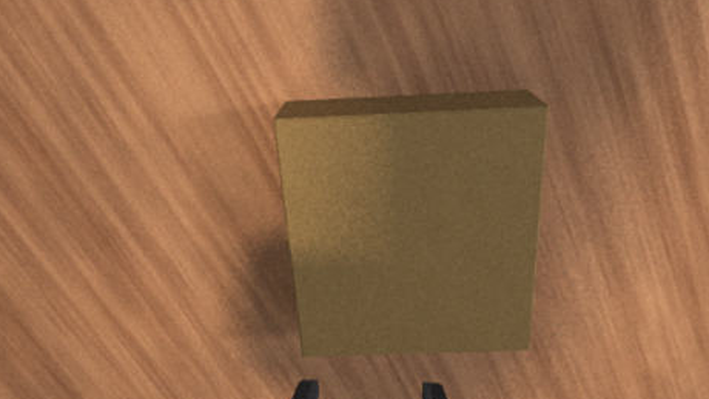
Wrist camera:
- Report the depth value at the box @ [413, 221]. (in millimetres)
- ~161 millimetres.
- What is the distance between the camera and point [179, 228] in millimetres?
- ~193 millimetres.
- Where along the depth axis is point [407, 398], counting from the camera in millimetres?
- ~224 millimetres.
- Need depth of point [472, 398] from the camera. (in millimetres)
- ~222 millimetres.
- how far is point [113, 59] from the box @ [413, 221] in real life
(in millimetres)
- ~113 millimetres.
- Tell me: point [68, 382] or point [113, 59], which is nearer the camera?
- Point [113, 59].
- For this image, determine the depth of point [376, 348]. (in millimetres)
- ~182 millimetres.
